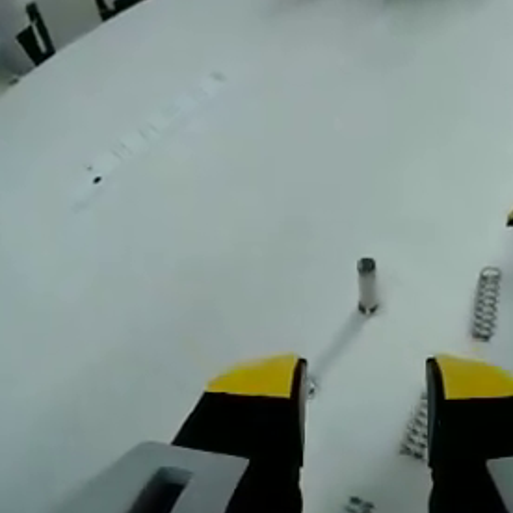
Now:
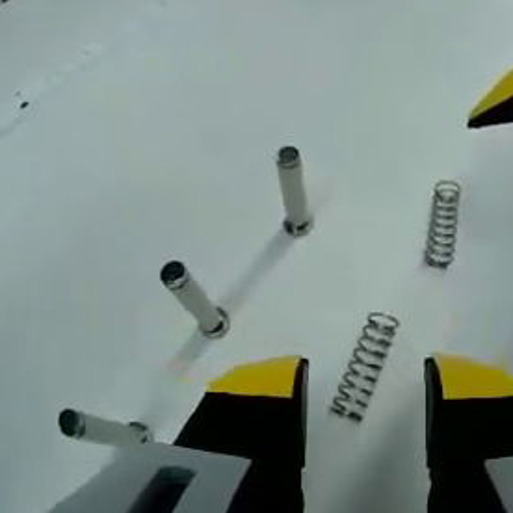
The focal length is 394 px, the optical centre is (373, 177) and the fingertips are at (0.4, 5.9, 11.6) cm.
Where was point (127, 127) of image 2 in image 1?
[205, 211]
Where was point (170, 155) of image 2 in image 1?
[248, 240]
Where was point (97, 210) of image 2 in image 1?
[184, 290]
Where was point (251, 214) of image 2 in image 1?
[325, 293]
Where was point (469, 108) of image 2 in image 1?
[508, 211]
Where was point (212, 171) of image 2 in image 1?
[290, 257]
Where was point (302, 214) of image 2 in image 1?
[373, 300]
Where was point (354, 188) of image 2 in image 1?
[413, 270]
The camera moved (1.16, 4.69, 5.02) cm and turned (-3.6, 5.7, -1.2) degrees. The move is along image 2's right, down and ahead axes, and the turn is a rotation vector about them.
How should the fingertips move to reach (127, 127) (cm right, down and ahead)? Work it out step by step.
Match in image 1: (205, 211)
Lens distortion: too large to triangulate
Depth ≈ 26.7 cm
Right of the camera ≈ -19.5 cm
Down from the camera ≈ -4.0 cm
Offset = (right, down, depth) - fingertips = (-19.5, -4.0, 26.7) - (0.4, 5.9, 11.6) = (-19.9, -9.9, 15.1) cm
Would closing now pinch that exact spot? no
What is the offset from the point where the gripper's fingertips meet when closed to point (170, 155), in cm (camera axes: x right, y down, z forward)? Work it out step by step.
Match in image 1: (248, 240)
Lens distortion: too large to triangulate
Depth ≈ 25.0 cm
Right of the camera ≈ -14.2 cm
Down from the camera ≈ -1.6 cm
Offset = (right, down, depth) - fingertips = (-14.2, -1.6, 25.0) - (0.4, 5.9, 11.6) = (-14.6, -7.5, 13.4) cm
Would closing now pinch that exact spot? no
